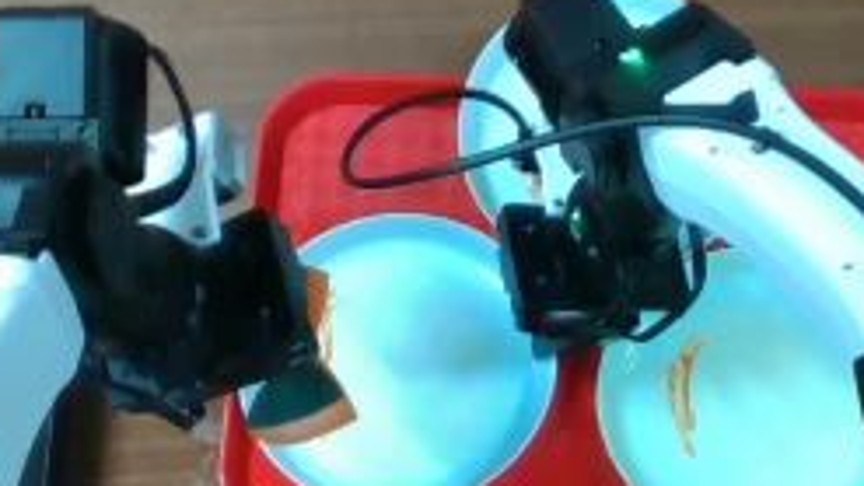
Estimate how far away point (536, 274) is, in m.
0.841
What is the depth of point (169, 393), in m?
0.722
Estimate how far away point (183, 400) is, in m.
0.732
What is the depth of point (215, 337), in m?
0.698
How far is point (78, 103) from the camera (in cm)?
61.2
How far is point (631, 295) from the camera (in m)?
0.853
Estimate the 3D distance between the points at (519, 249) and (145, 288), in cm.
24.5
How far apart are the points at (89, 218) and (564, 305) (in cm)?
32.3
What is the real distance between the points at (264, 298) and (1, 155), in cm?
16.9
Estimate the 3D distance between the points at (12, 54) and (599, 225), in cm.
29.7
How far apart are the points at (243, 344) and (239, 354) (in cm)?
0.5
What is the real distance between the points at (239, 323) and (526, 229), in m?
0.197
